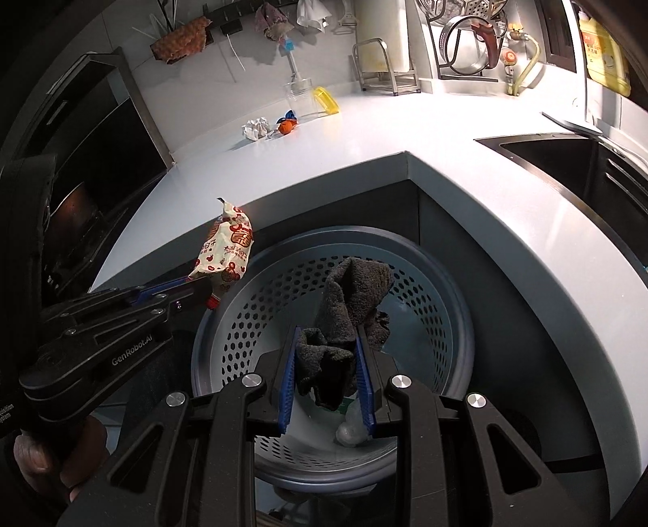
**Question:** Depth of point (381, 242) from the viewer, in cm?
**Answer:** 26.2 centimetres

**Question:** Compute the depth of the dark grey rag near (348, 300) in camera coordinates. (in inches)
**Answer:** 4.9 inches

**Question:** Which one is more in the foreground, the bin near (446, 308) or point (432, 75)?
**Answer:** The bin near (446, 308)

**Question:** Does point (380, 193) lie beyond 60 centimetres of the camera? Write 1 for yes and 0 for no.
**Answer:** 0

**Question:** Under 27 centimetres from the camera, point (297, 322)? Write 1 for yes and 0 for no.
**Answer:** 0

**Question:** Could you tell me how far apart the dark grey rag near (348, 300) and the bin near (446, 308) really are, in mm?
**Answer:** 125 millimetres

